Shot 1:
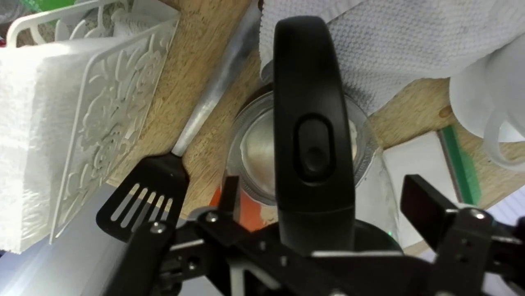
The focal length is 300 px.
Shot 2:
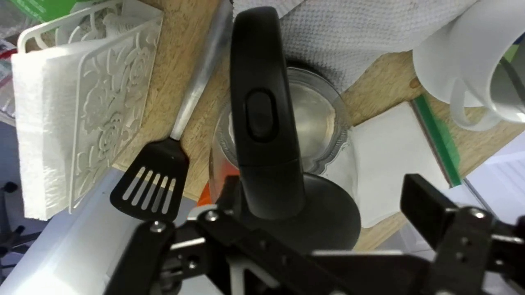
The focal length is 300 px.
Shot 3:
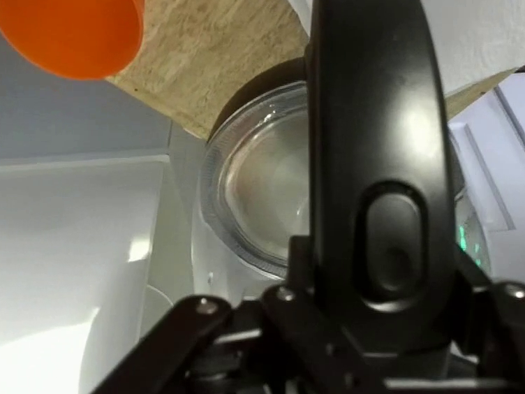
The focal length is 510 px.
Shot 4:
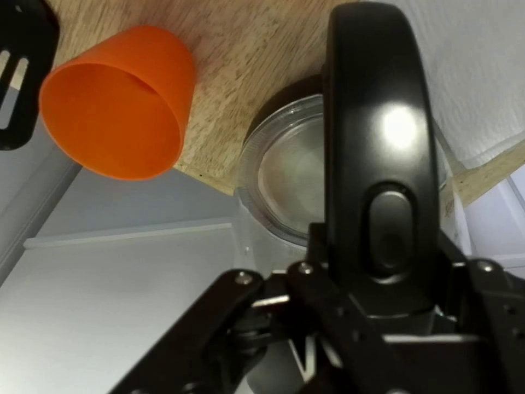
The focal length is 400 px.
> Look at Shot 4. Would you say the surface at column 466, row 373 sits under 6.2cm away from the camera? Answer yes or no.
no
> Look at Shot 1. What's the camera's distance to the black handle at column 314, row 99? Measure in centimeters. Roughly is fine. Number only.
14
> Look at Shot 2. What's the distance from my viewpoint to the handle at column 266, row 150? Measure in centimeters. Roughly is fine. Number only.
17
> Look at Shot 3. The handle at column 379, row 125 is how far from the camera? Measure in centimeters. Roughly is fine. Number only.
14
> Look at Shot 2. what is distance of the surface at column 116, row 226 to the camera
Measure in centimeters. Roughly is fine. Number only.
66
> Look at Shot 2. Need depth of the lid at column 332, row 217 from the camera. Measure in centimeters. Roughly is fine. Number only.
21
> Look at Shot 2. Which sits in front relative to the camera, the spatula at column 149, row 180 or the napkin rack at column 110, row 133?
napkin rack
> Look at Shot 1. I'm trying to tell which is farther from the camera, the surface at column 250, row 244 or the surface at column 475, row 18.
surface at column 475, row 18
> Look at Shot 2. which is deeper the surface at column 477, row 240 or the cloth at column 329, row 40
cloth at column 329, row 40
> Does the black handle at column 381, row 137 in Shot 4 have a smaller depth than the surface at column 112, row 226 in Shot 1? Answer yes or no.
yes
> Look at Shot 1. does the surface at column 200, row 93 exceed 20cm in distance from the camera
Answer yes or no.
yes
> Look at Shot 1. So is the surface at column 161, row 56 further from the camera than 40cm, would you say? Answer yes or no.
no
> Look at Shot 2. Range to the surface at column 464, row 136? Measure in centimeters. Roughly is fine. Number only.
38
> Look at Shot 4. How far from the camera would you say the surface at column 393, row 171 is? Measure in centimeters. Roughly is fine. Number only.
13
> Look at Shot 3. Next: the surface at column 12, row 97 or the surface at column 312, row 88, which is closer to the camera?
surface at column 312, row 88
